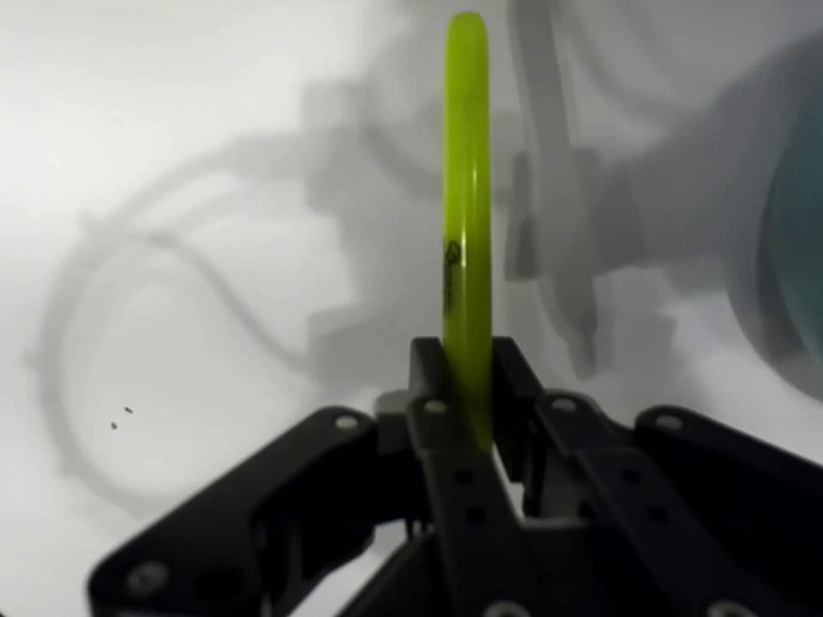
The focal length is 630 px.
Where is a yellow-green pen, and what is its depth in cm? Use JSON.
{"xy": [465, 191], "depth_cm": 15.4}
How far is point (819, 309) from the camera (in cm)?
17.0
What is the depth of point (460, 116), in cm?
15.6
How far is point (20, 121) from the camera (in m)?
0.211
